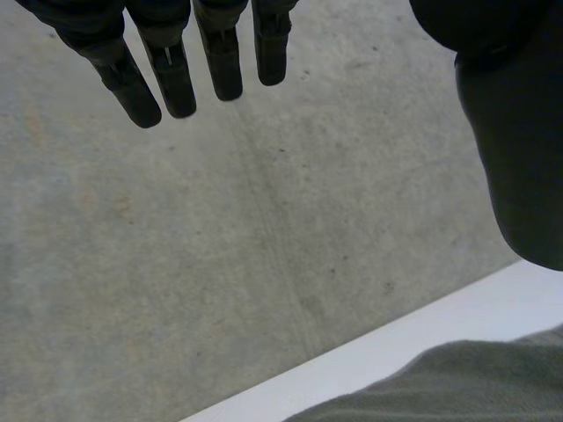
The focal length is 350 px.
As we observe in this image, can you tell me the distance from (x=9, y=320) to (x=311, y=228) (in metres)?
0.560

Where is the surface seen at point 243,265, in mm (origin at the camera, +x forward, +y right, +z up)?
(680, -77, -102)

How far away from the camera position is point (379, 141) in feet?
2.542

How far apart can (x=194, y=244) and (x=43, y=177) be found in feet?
0.943

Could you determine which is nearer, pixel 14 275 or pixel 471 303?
pixel 14 275

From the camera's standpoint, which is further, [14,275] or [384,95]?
[384,95]

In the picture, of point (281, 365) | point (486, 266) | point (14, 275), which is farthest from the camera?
point (486, 266)

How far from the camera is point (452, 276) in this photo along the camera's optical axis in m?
0.801

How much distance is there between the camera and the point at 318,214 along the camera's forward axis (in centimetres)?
72.7

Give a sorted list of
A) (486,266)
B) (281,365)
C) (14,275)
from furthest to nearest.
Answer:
(486,266) → (281,365) → (14,275)

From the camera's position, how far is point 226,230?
0.676 meters

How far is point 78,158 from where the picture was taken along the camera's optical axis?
0.618m

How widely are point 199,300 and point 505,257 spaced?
0.736m

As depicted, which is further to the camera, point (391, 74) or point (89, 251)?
point (391, 74)

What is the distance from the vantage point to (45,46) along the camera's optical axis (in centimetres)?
61.8

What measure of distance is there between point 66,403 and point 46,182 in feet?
1.259

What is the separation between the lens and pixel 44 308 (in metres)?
0.589

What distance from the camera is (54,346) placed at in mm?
589

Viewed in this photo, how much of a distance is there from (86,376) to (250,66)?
0.661m

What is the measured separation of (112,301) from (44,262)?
0.433ft

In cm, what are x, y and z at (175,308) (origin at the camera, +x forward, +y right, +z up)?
(64.3, -19.9, -17.6)

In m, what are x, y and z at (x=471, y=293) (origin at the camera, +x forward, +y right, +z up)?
(0.755, 0.417, -0.175)

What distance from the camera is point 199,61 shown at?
68.5 centimetres
